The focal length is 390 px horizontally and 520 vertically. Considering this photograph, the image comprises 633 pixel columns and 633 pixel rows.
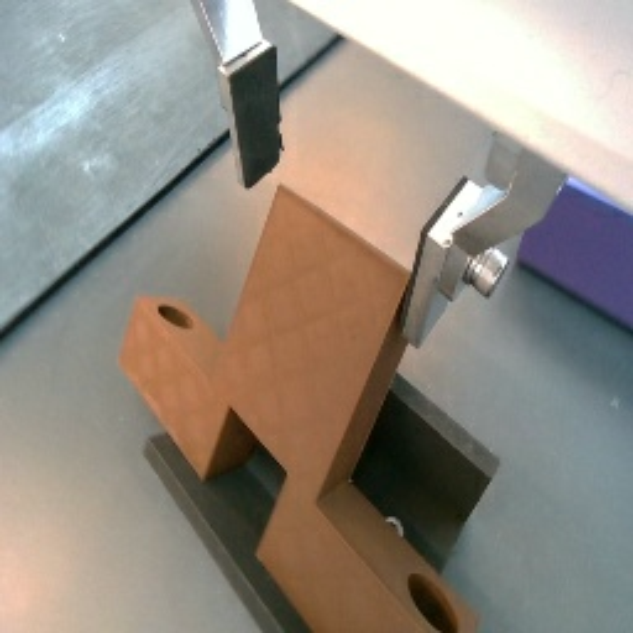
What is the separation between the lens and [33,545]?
192mm

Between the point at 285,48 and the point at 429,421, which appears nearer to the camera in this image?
the point at 429,421

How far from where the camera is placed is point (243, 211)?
28.5cm

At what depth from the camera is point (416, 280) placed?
0.12 m

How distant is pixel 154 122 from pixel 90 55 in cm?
5.4

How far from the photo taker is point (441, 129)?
0.30m

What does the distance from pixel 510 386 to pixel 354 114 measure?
0.685ft

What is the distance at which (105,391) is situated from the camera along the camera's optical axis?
228mm

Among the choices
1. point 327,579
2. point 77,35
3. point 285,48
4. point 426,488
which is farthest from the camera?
point 285,48

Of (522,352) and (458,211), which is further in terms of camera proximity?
(522,352)

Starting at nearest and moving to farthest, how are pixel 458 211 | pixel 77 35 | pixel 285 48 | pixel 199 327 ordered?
pixel 458 211
pixel 199 327
pixel 77 35
pixel 285 48

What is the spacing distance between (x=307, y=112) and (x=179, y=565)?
274 millimetres

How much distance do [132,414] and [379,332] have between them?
0.16 meters

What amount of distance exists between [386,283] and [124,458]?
0.16 meters

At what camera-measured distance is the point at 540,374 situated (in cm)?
20.4

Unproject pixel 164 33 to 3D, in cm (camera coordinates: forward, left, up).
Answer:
(30.4, 11.5, 16.9)

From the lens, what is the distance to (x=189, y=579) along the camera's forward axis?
177 mm

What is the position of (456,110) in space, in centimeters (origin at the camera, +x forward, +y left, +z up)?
(31.3, -12.0, 12.6)

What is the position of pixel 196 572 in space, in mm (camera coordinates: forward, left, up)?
(178, 53, -90)

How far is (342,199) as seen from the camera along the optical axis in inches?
11.03

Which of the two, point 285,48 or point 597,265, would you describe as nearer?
point 597,265

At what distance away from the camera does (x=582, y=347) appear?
20.8 centimetres

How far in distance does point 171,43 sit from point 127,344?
0.21m
